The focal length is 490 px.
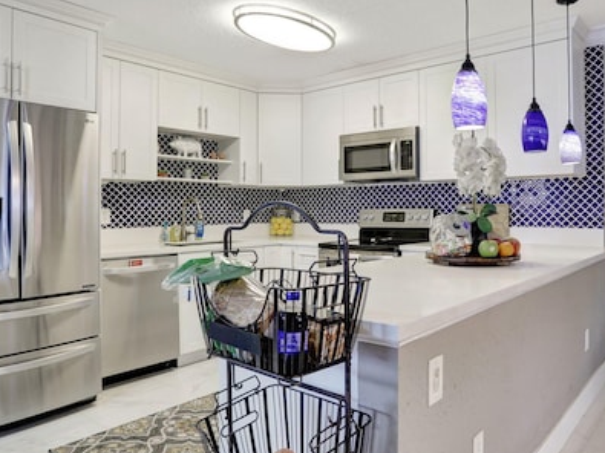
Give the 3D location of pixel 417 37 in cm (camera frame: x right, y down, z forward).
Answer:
(81, -133, 329)

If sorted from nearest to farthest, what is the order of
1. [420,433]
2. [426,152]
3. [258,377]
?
[420,433] → [258,377] → [426,152]

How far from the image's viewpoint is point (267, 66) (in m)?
4.11

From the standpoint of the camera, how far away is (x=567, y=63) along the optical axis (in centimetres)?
294

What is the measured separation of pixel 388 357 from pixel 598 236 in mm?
2720

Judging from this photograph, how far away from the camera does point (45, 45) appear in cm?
289

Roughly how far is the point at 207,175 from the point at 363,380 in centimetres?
362

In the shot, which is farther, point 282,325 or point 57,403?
point 57,403

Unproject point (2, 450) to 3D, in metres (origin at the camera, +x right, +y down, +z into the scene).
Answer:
(-1.43, 1.07, 2.64)

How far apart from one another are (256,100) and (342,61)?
103cm

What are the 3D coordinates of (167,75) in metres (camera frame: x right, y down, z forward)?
(-1.05, -1.20, 3.93)

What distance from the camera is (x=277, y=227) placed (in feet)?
16.4

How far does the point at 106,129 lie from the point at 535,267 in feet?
9.85

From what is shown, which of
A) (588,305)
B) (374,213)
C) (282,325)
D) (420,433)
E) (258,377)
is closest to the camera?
(282,325)

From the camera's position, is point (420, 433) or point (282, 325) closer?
point (282, 325)

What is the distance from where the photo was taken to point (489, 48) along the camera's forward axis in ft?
10.7

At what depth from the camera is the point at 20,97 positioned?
9.18 feet

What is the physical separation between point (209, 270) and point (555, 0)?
8.78 ft

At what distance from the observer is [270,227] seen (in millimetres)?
5088

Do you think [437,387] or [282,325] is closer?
[282,325]

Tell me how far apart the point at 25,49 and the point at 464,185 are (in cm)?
248

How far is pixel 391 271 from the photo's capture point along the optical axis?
189 cm

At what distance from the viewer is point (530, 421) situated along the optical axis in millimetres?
1929
